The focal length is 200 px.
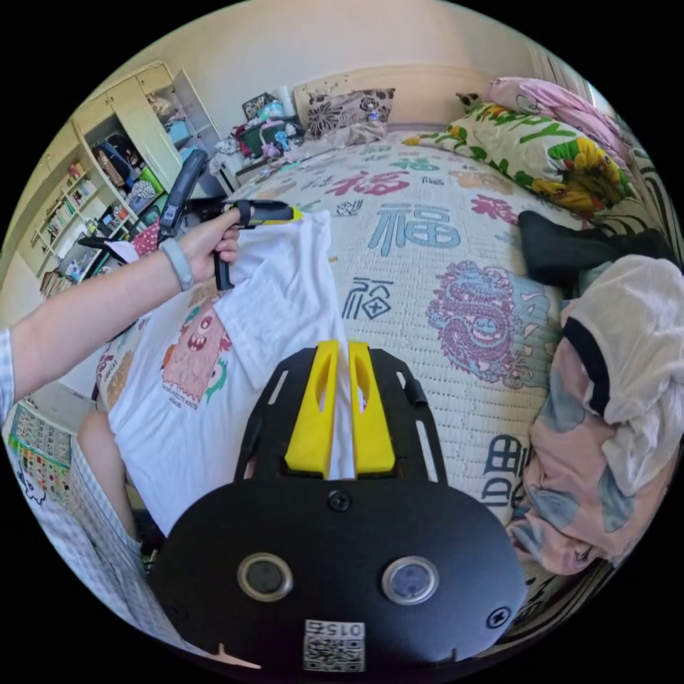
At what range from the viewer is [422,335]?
188mm

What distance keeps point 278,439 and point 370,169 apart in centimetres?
68.6

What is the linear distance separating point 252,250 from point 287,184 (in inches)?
18.22

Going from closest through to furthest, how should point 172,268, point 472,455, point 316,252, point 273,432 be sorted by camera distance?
point 273,432 → point 472,455 → point 172,268 → point 316,252

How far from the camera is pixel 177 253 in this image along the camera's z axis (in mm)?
174

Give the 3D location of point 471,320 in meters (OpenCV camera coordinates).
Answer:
(0.133, -0.028, 0.182)

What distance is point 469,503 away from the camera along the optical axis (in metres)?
0.041

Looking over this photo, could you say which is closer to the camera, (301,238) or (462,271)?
(462,271)

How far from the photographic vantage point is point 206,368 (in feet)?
0.773

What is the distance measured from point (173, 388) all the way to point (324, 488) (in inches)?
12.74

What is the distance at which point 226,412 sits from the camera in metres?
0.199

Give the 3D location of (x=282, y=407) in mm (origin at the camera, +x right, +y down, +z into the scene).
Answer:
(-25, 24, 76)

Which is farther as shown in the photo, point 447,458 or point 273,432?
point 447,458

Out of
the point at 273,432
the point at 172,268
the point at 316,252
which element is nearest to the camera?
the point at 273,432

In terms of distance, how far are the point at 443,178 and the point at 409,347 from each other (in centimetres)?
48.5

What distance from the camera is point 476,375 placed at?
159 millimetres

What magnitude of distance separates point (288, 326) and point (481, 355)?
21.3 centimetres

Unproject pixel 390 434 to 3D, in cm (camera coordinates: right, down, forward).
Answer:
(1.7, 3.1, 6.7)

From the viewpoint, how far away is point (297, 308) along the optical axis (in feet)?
0.797

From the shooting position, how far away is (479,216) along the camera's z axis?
0.257 meters

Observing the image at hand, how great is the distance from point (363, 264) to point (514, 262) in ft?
0.710

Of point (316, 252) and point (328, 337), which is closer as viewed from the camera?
point (328, 337)

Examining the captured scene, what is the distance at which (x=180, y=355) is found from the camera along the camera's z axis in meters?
0.266
